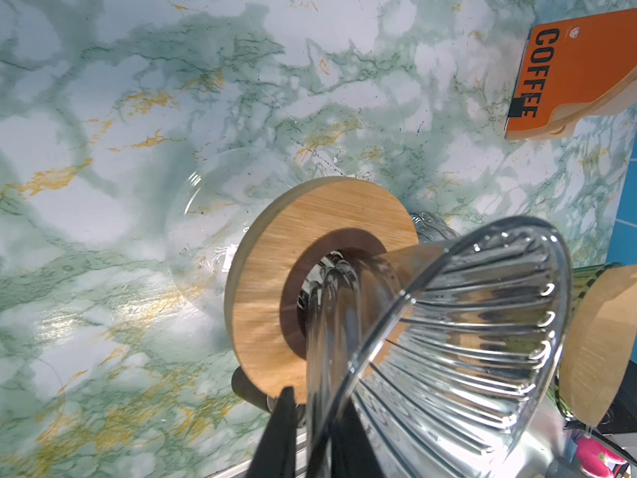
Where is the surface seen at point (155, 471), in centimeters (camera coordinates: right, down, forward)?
(-12.8, 16.8, 26.1)

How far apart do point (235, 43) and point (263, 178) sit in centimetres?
8.7

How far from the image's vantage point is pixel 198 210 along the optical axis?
8.84 inches

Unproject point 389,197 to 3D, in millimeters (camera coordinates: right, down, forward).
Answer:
(33, -19, 149)

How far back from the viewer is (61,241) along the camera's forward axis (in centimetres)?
18.8

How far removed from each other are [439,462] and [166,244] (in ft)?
0.627

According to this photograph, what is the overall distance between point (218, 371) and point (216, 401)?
2.7cm

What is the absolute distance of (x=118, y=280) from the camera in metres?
0.210

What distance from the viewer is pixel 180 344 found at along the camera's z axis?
0.799ft

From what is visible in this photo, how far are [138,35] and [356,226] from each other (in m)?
0.166

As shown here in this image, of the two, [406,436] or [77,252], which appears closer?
[406,436]

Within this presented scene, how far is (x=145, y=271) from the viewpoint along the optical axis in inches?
8.55

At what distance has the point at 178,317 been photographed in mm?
237

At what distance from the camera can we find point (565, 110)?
0.332 meters

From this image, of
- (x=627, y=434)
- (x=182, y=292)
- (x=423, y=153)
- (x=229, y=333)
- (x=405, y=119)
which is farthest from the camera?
(x=627, y=434)

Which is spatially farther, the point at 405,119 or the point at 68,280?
the point at 405,119

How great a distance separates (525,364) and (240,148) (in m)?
0.198

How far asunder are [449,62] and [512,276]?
0.267 m

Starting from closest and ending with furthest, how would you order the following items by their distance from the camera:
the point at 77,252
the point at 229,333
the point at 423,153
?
the point at 229,333 → the point at 77,252 → the point at 423,153

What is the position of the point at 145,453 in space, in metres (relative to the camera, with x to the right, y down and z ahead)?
(-0.131, 0.150, 0.252)

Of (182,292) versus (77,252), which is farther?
(182,292)

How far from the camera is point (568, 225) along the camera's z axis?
1.726 ft

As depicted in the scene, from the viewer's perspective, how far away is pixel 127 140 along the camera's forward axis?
0.192 m
